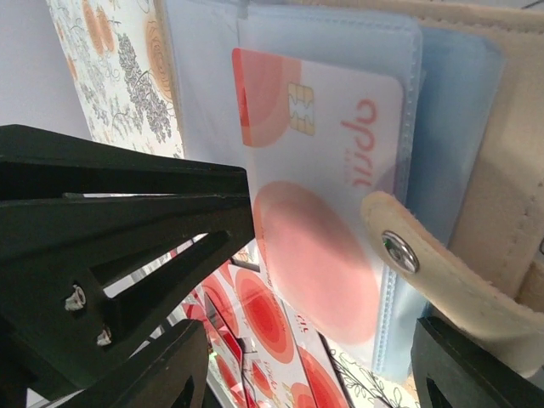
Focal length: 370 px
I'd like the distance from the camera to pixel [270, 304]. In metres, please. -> about 0.180 m
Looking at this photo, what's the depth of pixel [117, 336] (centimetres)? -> about 12.3 cm
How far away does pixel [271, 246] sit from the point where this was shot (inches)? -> about 4.9 in
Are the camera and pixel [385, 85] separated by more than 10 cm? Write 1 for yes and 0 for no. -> 0
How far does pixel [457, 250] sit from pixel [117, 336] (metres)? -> about 0.107 m
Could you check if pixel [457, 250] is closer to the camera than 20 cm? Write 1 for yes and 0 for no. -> 1
